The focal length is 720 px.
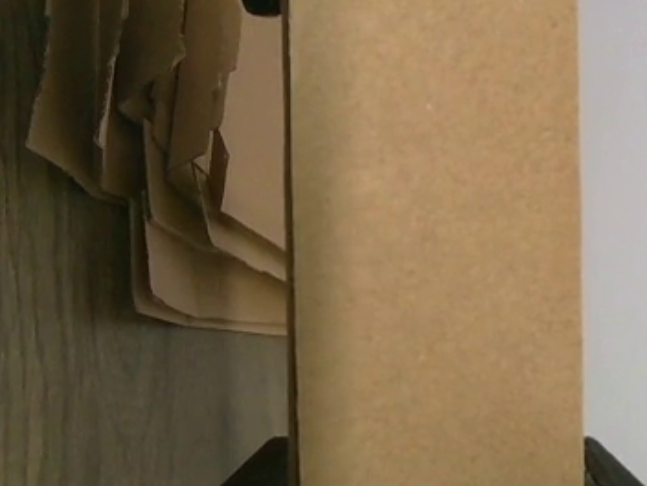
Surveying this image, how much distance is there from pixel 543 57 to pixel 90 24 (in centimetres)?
33.0

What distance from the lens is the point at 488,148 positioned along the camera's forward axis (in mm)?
60

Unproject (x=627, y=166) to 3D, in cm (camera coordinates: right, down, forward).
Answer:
(26.6, -6.7, 59.8)

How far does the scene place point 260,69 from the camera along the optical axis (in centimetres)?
49.4

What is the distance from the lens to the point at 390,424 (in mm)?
62

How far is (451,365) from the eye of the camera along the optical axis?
0.06 meters

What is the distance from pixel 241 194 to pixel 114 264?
0.09m

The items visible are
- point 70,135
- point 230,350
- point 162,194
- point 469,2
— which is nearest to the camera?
point 469,2

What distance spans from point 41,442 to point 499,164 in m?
0.31

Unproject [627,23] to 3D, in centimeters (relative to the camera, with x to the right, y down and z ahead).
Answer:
(27.4, -19.9, 61.2)

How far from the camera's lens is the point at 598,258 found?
0.60 meters

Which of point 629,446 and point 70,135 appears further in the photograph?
point 629,446

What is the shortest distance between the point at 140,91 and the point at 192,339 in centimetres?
13.8

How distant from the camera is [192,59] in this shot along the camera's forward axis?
0.41m

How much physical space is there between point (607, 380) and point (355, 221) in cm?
59.0

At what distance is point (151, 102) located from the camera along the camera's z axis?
0.39 m

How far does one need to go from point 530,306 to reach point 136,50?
12.97 inches

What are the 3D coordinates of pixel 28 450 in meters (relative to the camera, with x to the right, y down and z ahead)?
(-0.122, 0.086, 0.319)

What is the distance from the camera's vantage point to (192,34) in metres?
0.43

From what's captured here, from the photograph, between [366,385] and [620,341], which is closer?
[366,385]

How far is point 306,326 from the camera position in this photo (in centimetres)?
6.1

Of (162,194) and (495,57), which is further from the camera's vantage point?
(162,194)

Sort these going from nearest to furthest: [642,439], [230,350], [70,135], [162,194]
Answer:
[70,135], [162,194], [230,350], [642,439]
